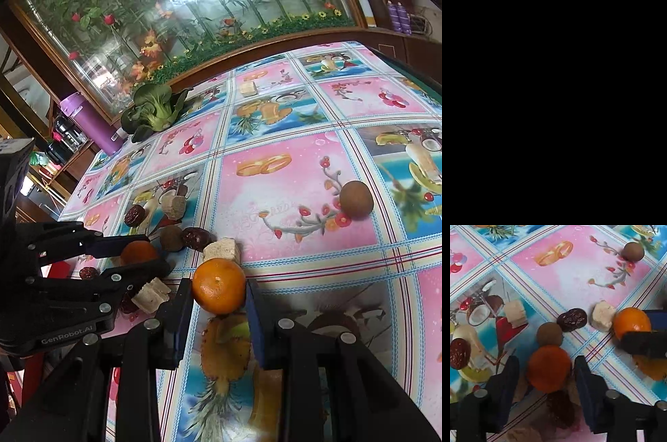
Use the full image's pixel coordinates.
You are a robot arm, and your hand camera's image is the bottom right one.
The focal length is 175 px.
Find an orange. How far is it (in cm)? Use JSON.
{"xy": [549, 368], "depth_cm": 11.0}
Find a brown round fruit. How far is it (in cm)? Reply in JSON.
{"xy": [549, 333], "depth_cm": 13.6}
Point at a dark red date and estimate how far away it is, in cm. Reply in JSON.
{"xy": [571, 320], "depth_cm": 14.3}
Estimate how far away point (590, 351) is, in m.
0.145
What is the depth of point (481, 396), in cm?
7.3
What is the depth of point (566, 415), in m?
0.123
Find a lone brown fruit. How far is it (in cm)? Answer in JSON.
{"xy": [632, 251], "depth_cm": 17.6}
